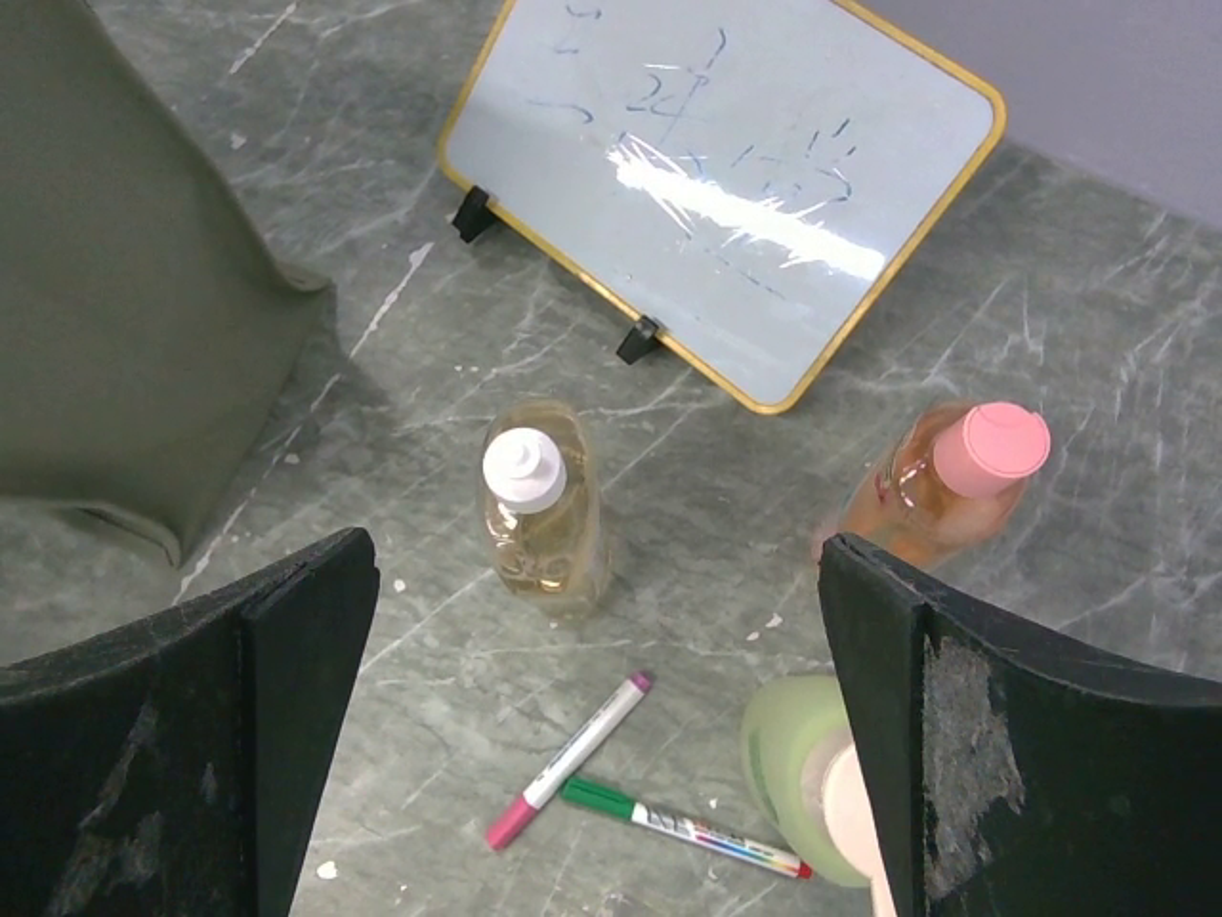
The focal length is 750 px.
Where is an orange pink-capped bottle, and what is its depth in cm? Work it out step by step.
Location: (948, 486)
Opposite edges: (895, 445), (1009, 518)
Size in the image = √((1009 − 895)² + (518 − 445)²) = 135 px
Real size ≈ 5.3 cm
Depth = focal length × real size ÷ size in the image = 750 × 5.3 ÷ 135 = 29.4 cm
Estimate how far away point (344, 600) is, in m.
0.13
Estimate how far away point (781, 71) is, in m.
0.42
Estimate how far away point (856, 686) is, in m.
0.13
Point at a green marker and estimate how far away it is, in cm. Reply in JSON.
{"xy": [587, 793], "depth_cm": 41.2}
